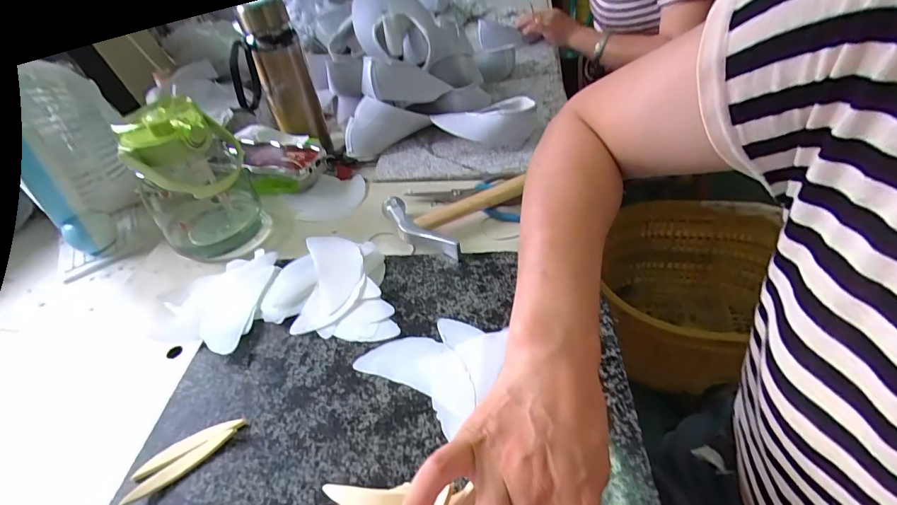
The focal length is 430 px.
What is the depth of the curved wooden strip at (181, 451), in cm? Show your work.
Opposite edges: (131, 478), (244, 418)
True span: about 10.0 cm
Apparent span = sqrt((244 - 131)^2 + (478 - 418)^2) = 128 px
Depth = focal length * true span / apparent span = 430 * 10.0 / 128 = 33.6 cm
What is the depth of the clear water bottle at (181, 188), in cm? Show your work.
Opposite edges: (158, 99), (239, 255)
True span: about 21.1 cm
Apparent span = sqrt((239 - 158)^2 + (255 - 99)^2) = 176 px
Depth = focal length * true span / apparent span = 430 * 21.1 / 176 = 51.6 cm
